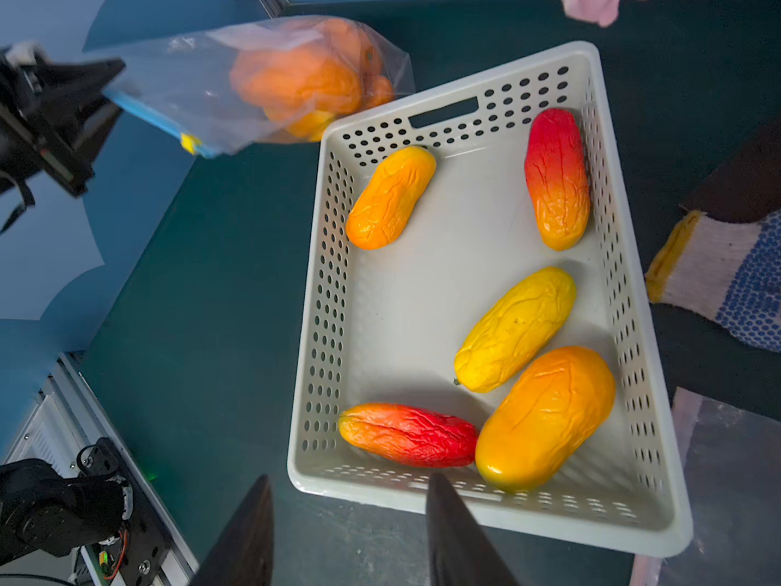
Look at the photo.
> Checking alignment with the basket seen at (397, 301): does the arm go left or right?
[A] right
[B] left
A
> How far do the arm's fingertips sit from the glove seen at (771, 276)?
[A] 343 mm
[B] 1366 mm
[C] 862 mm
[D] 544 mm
A
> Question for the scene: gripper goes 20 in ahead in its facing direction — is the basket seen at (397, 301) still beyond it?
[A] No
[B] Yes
A
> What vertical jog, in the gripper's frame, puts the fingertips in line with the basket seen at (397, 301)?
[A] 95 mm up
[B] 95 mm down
B
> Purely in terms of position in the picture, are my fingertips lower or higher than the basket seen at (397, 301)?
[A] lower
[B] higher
A
